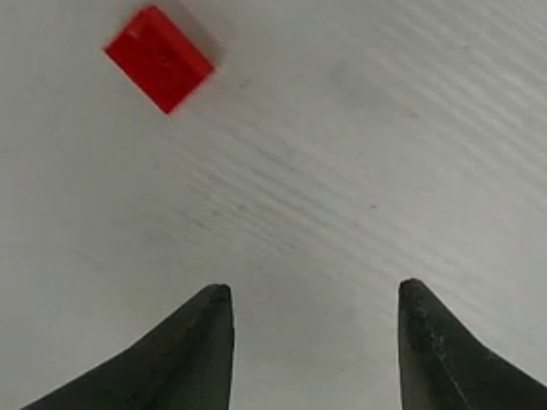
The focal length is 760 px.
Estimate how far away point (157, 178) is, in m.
0.216
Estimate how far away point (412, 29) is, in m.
0.193
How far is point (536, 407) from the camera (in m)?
0.085
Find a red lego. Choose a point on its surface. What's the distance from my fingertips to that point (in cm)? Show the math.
Where the fingertips would meet: pixel (314, 299), depth ~ 14.9 cm
Red lego: pixel (153, 52), depth ~ 19.2 cm
Ahead = object depth - fingertip depth = 19.2 - 14.9 = 4.3 cm
Right of the fingertips ~ -4.3 cm
Down from the fingertips ~ -5.7 cm
Distance = sqrt(ahead**2 + right**2 + down**2) = sqrt(4.3**2 + (-4.3)**2 + (-5.7)**2) = 8.3 cm
